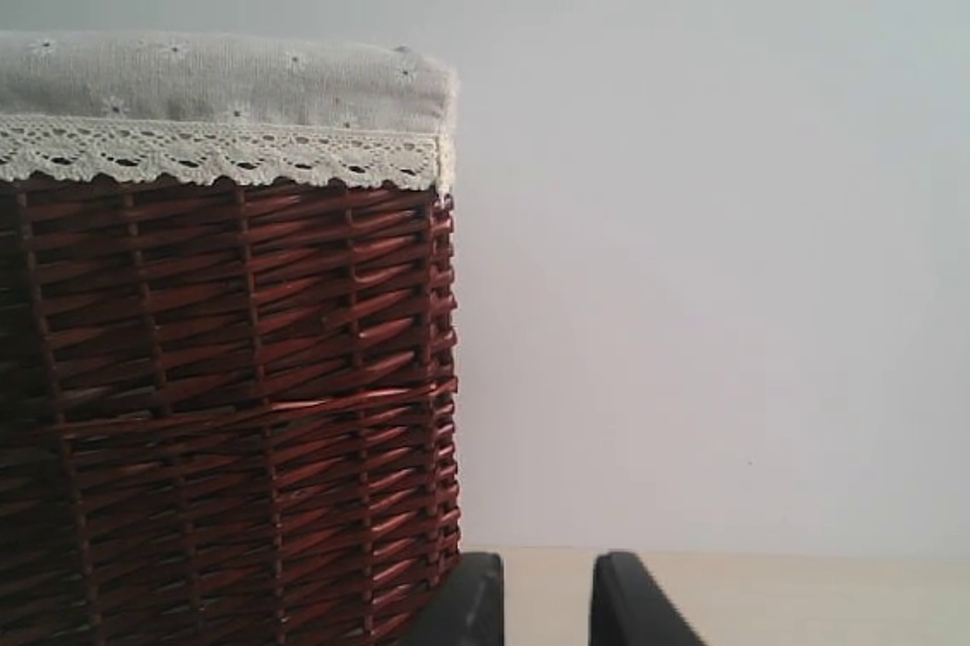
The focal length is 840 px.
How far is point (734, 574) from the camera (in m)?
0.622
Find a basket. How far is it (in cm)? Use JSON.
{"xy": [228, 513], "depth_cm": 35.3}
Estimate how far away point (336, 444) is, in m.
0.362
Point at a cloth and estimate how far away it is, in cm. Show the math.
Location: (125, 107)
Opposite edges: (224, 174), (228, 36)
Span in the image = √((228 - 224)² + (174 - 36)²) = 138 px
Actual span ≈ 4.9 cm
Depth = focal length × actual span / span in the image = 840 × 4.9 / 138 = 29.8 cm
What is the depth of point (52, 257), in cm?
30.1
